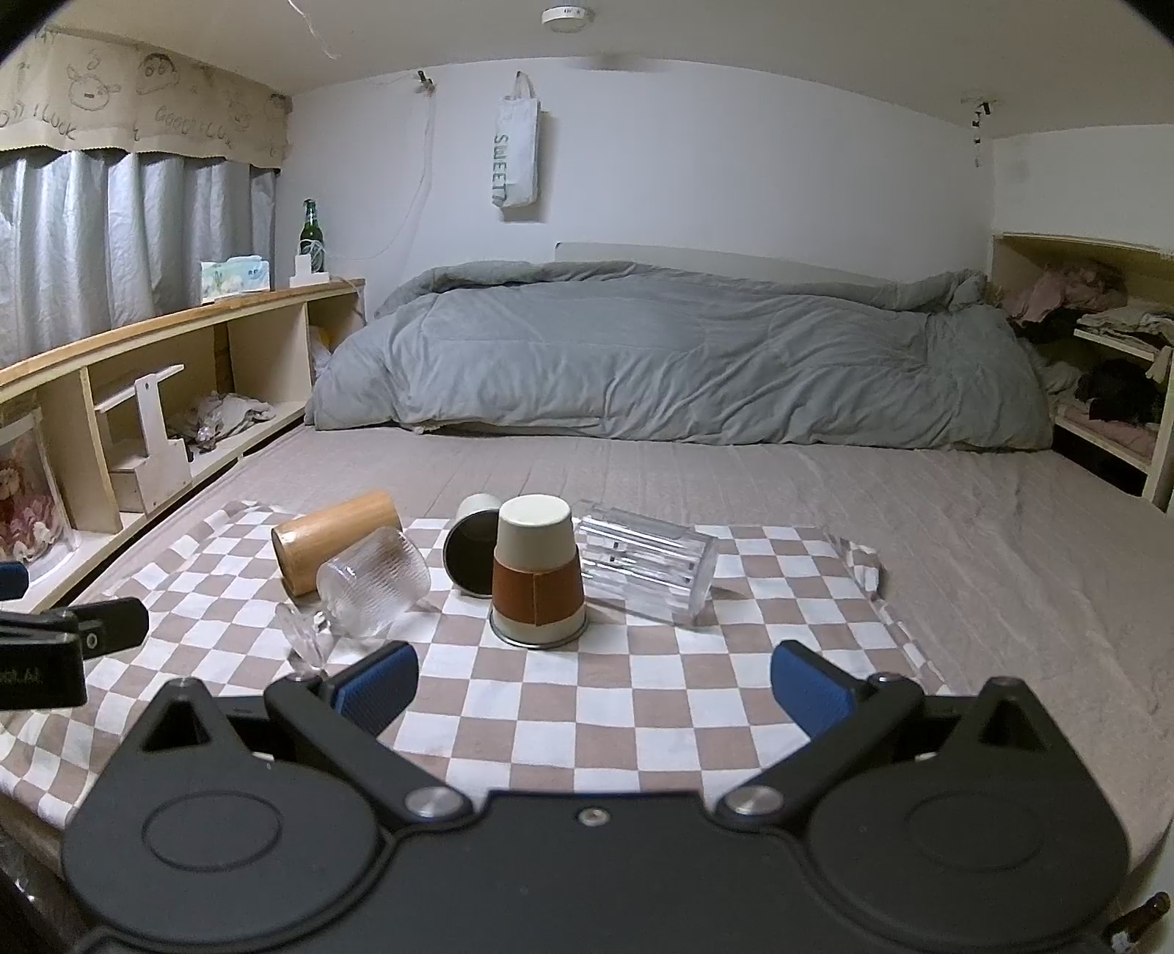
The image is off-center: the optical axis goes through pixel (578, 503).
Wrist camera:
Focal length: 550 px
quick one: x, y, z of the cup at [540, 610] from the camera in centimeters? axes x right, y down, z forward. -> (-4.6, 7.8, 41.7)
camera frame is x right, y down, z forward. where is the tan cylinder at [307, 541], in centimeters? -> (-26.7, 2.9, 45.0)
